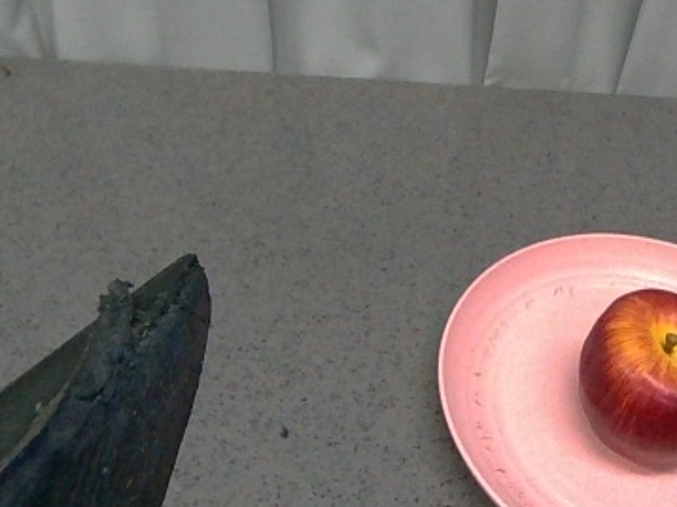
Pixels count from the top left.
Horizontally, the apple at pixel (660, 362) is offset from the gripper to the right.
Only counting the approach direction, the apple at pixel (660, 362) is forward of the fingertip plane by 17 cm.
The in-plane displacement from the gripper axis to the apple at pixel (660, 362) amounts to 9 cm right and 20 cm down.
